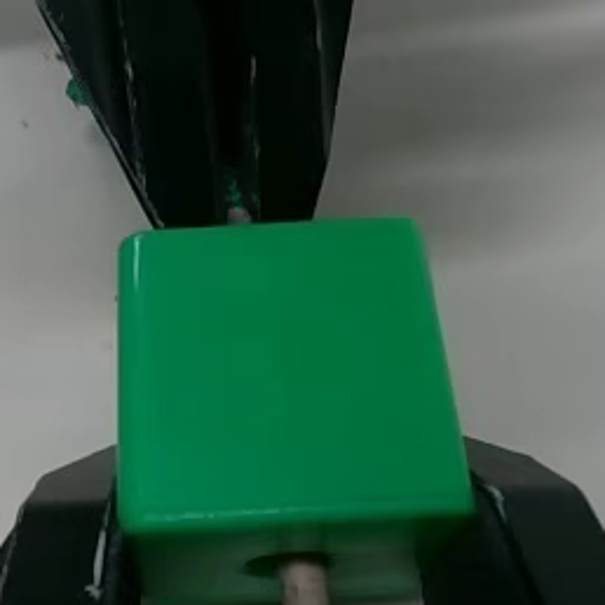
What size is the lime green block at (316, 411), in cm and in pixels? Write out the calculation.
True span ~ 2.7 cm
Endpoints: (121, 423), (454, 404)
Span in pixels = sqrt((454 - 121)**2 + (423 - 404)**2) = 334 px
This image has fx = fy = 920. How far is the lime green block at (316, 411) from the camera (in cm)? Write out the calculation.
Distance from the camera = focal length * true span / span in pixels = 920 * 2.7 / 334 = 7.4 cm
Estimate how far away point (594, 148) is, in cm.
12.6
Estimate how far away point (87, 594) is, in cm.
6.6
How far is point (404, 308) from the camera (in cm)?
8.0
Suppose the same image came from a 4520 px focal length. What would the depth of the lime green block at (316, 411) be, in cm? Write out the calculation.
Distance from the camera = focal length * true span / span in pixels = 4520 * 2.7 / 334 = 36.5 cm
